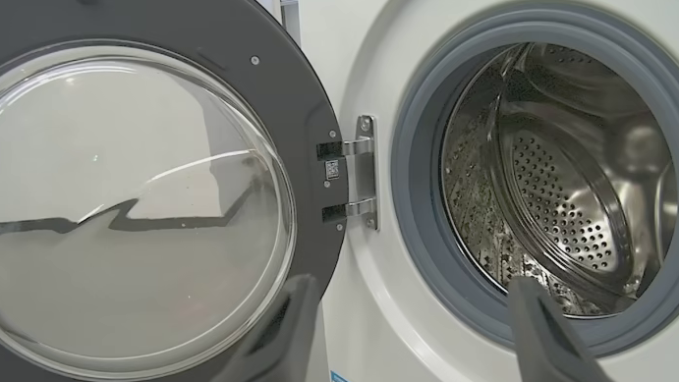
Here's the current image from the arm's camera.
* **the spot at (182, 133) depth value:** 42.8 centimetres
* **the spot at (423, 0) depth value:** 46.9 centimetres
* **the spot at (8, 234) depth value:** 38.5 centimetres
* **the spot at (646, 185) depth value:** 65.3 centimetres
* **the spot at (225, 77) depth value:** 46.5 centimetres
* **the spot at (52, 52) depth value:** 39.5 centimetres
